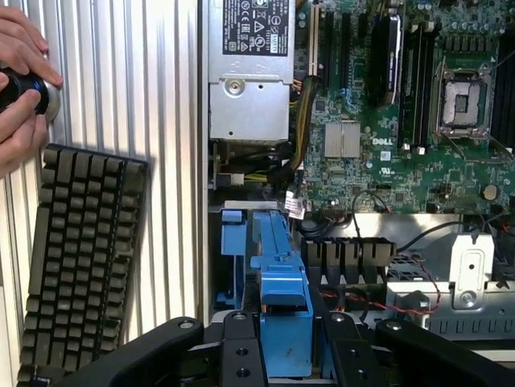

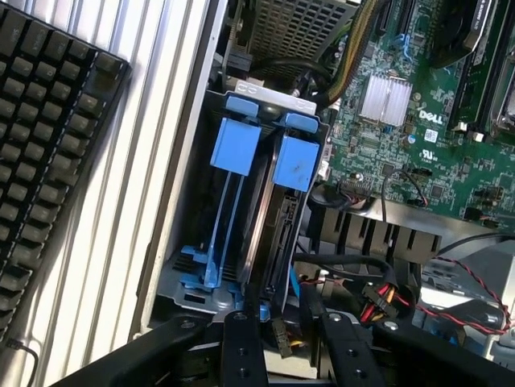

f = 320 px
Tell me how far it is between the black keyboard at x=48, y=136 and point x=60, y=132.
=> About 0.010m apart.
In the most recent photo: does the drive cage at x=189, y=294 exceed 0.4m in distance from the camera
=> No.
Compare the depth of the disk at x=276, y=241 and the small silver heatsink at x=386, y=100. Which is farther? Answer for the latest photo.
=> The small silver heatsink is the farther one.
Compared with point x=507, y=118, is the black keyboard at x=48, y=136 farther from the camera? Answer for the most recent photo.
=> No.
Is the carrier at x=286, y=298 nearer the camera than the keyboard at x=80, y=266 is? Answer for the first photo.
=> Yes.
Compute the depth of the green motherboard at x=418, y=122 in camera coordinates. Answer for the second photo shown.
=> That's 0.321m.
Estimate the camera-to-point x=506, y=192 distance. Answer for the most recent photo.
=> About 0.336m.
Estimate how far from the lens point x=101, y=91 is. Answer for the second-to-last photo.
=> Close to 0.407m.
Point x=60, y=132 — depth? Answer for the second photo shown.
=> Around 0.280m.
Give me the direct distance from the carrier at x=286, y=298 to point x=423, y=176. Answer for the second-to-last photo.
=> Estimated: 0.369m.
